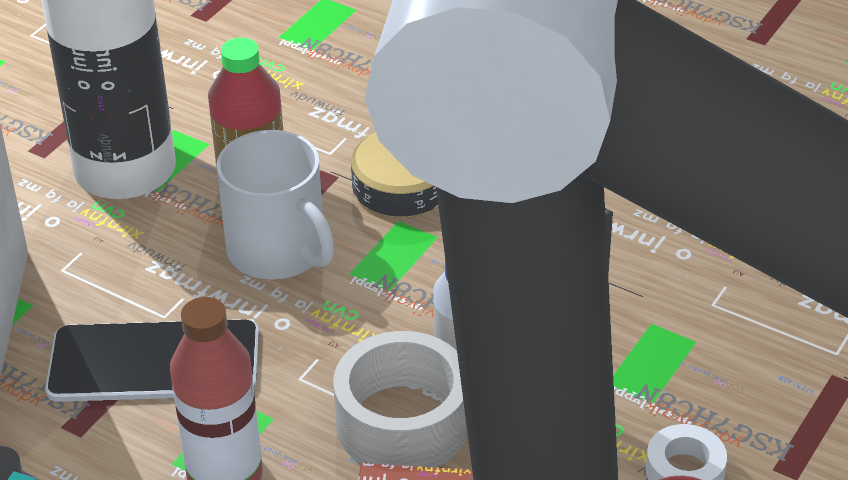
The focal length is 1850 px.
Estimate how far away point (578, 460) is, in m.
0.99
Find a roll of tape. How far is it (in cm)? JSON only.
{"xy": [687, 445], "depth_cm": 134.4}
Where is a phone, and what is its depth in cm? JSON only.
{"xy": [124, 359], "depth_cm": 141.8}
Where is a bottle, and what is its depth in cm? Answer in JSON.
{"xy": [214, 397], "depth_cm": 125.2}
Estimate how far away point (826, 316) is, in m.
1.45
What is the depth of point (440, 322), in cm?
138.8
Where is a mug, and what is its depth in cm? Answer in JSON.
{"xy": [276, 219], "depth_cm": 145.0}
